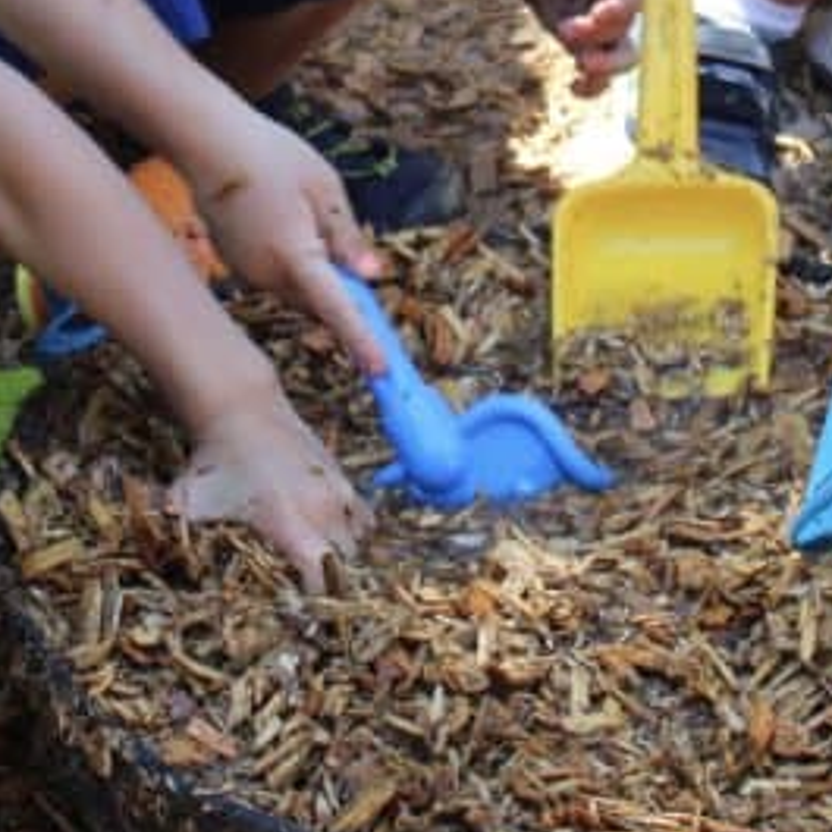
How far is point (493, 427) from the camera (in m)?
1.777
